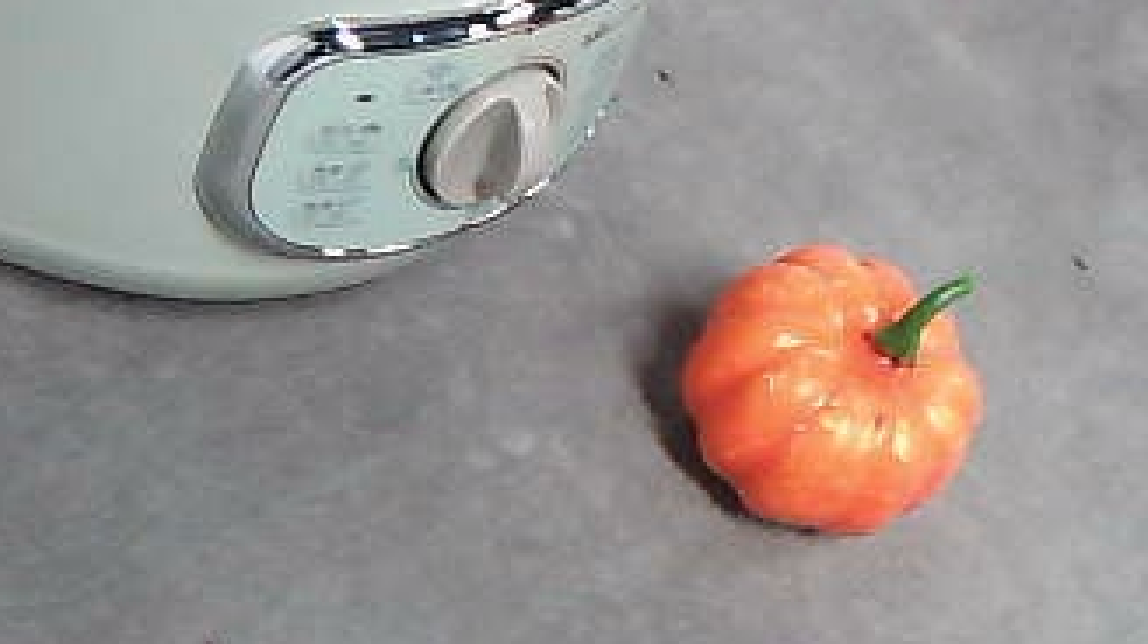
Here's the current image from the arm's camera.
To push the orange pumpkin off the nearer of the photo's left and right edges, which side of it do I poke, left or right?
Left
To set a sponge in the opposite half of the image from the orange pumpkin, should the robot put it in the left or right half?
Left
